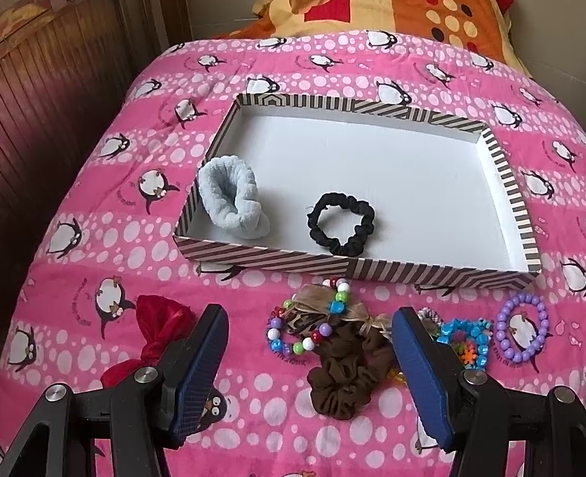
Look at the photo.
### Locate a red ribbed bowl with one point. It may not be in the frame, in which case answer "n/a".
n/a

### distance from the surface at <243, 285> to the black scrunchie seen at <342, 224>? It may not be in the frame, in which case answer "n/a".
109 millimeters

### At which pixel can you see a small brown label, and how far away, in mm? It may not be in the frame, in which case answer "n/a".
n/a

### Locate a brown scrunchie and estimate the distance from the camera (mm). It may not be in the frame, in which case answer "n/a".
<347, 376>, 213 millimeters

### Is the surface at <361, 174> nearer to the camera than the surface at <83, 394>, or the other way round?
the surface at <83, 394>

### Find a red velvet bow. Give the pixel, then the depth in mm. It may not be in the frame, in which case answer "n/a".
<156, 328>, 234 millimeters

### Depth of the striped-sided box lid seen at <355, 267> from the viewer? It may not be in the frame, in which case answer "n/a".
256 millimeters

